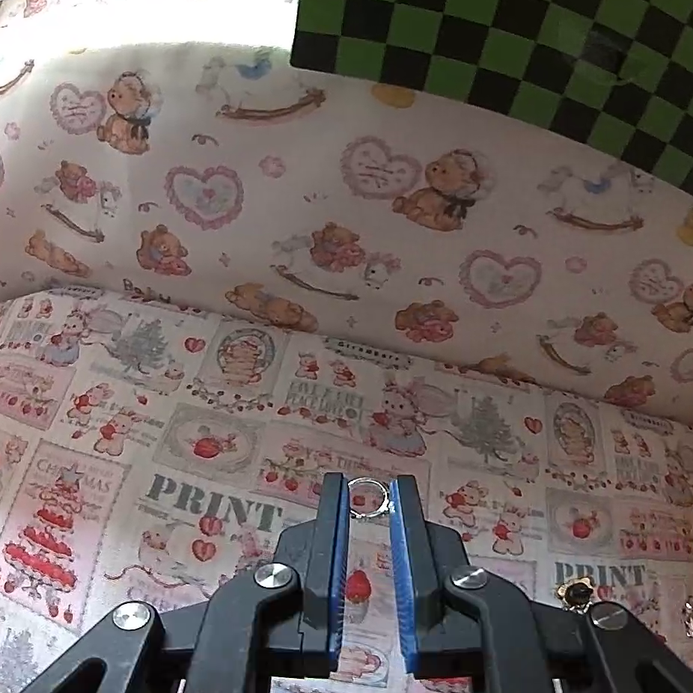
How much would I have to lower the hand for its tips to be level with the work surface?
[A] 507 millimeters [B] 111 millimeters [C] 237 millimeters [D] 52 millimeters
[D] 52 millimeters
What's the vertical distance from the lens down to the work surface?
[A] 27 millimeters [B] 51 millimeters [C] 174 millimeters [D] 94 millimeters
[C] 174 millimeters
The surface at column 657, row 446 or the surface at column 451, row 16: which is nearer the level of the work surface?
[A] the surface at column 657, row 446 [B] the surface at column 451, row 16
[A] the surface at column 657, row 446
